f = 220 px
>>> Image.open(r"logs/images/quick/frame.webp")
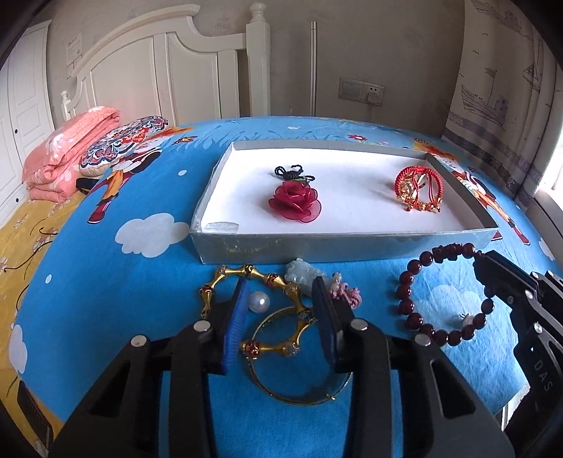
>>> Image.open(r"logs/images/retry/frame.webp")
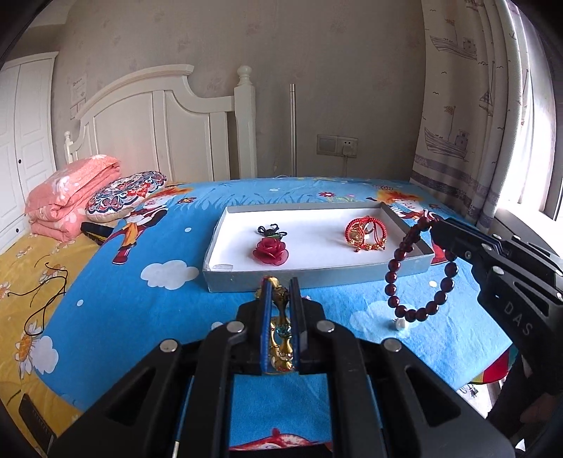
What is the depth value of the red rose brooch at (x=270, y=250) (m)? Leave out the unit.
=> 0.269
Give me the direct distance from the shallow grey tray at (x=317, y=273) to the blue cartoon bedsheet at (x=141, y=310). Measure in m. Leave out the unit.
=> 0.207
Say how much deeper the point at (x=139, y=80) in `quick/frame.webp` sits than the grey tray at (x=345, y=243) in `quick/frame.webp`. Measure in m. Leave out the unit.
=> 0.527
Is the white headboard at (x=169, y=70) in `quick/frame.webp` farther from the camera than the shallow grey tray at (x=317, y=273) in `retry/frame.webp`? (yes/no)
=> Yes
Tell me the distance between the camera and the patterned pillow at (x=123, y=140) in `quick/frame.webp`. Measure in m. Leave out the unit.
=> 0.492
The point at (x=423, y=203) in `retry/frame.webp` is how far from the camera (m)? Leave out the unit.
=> 0.476
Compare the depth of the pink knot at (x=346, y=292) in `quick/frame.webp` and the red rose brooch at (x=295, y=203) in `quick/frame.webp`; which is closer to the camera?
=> pink knot
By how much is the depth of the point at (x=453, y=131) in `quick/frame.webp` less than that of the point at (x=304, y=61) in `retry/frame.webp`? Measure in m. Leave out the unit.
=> 0.248
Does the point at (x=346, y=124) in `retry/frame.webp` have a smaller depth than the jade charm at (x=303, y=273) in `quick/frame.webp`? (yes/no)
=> No
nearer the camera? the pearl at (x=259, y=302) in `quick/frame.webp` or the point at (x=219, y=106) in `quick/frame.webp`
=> pearl at (x=259, y=302) in `quick/frame.webp`
